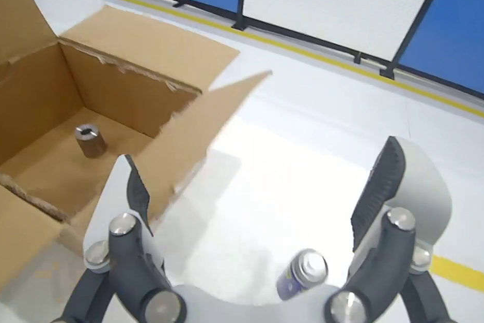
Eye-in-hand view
Q1. length the metal cylinder please
Round it.
A1. Roughly 6 cm

Q2. What's the range from the camera to the can? Round it.
A2. Roughly 27 cm

Q3. What's the distance to the metal cylinder from the camera position? Round it.
A3. Roughly 41 cm

